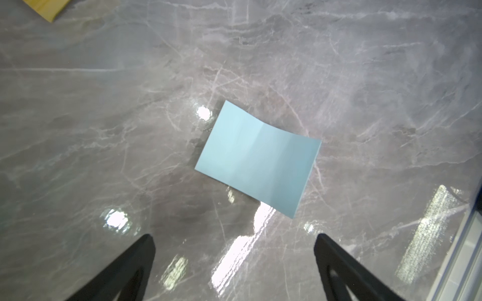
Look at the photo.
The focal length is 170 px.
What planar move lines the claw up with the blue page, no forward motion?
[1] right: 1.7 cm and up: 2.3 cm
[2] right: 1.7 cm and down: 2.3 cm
1

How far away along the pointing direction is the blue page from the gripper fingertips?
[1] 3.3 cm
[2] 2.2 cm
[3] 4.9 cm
3

